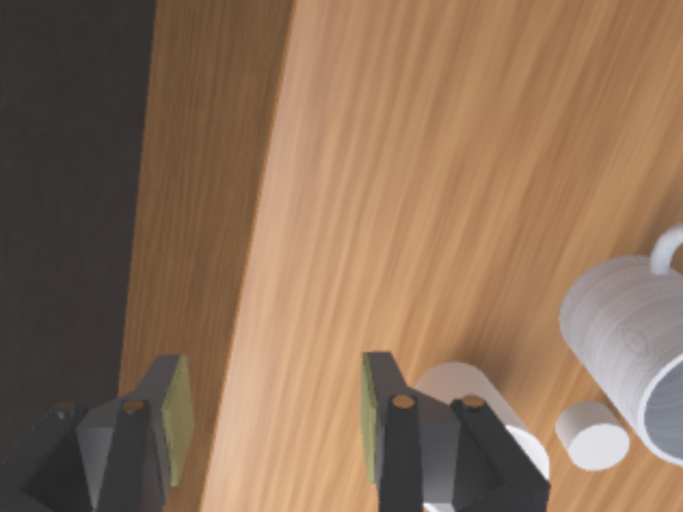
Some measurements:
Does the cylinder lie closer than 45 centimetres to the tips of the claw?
yes
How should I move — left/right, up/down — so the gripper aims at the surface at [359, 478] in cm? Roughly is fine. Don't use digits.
five centimetres right, then twenty-one centimetres down
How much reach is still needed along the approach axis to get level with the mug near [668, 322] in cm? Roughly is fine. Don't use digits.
twelve centimetres
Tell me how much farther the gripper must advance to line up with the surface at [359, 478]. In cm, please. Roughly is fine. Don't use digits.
nineteen centimetres
